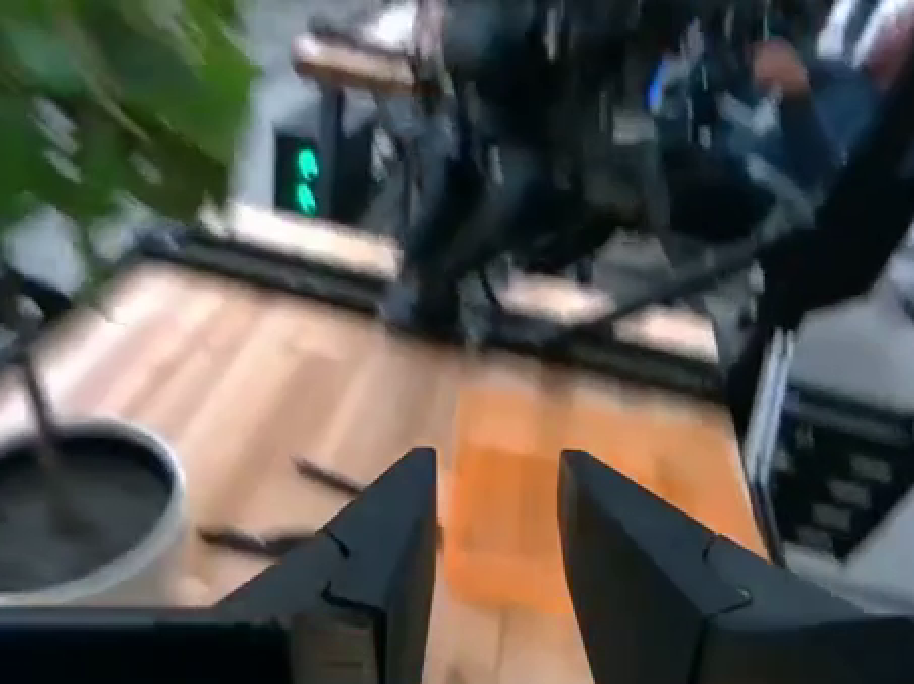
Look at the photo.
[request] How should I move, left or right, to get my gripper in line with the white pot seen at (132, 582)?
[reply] Left
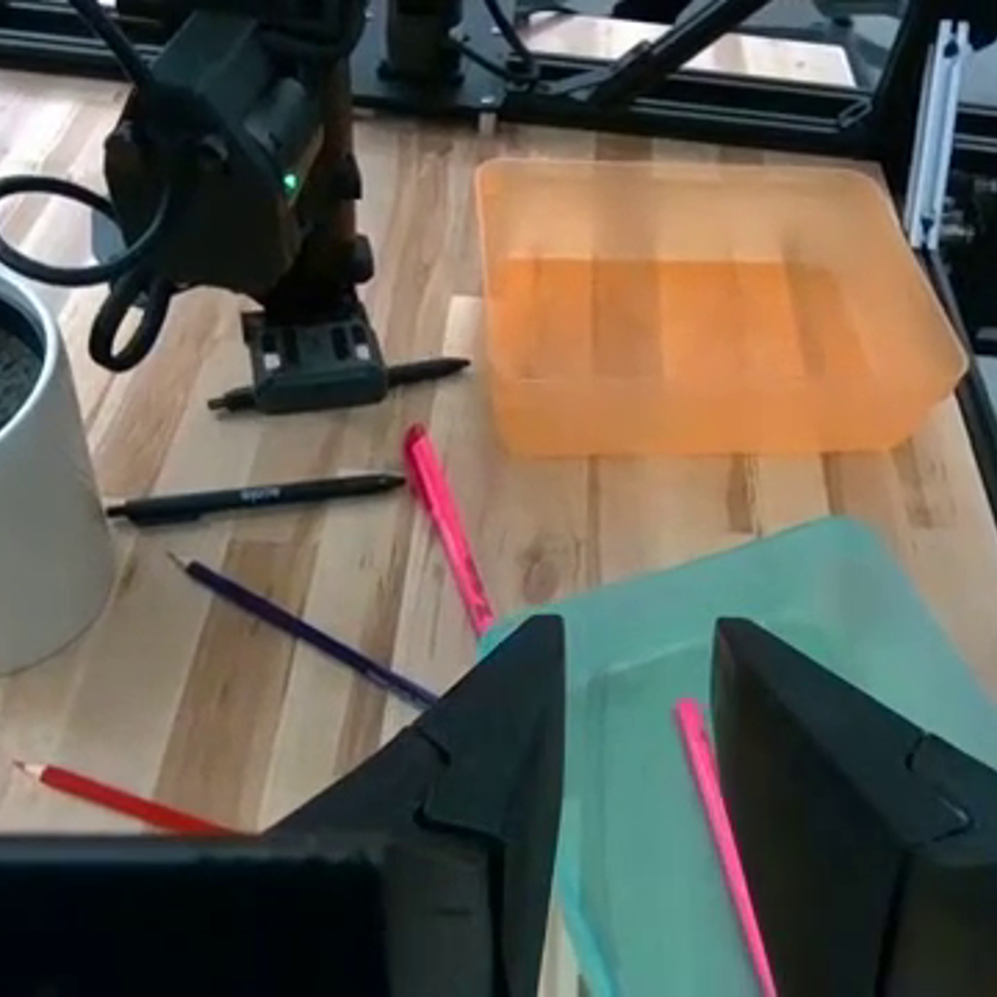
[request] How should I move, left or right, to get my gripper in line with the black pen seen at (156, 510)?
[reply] Left
